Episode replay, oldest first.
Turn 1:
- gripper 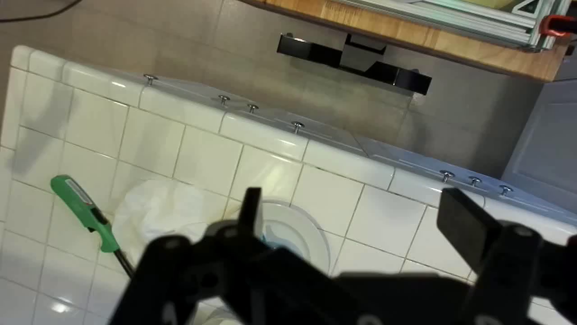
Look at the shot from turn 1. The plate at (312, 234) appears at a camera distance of 582 millimetres.
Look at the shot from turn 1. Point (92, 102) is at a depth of 606 millimetres.
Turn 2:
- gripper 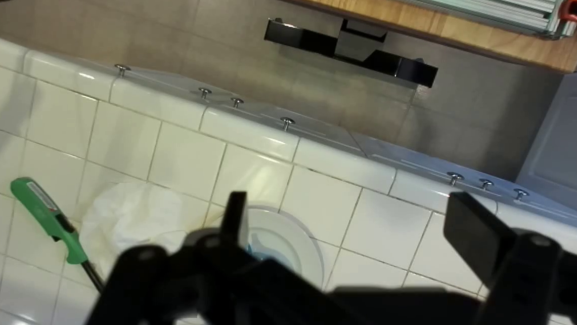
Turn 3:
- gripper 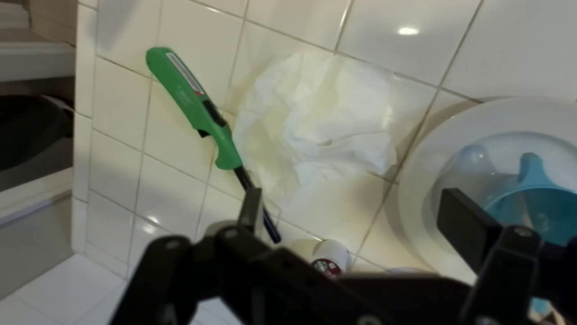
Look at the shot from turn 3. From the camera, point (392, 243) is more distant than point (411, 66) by 64 millimetres.
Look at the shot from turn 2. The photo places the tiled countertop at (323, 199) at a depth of 582 millimetres.
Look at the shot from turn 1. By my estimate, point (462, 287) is 91 millimetres from the camera.
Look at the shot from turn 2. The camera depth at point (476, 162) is 1453 millimetres.
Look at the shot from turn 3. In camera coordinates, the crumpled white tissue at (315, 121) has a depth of 376 millimetres.
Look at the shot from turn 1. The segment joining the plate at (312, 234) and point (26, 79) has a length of 601 millimetres.
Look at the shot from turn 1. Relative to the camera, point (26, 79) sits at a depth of 614 millimetres.
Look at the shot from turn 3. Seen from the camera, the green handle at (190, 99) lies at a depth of 399 millimetres.
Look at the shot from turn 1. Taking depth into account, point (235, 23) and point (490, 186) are 1212 millimetres apart.
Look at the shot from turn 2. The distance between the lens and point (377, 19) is 581 millimetres.
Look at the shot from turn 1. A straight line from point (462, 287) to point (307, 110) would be 1404 millimetres long.
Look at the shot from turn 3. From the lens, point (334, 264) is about 395 millimetres away.
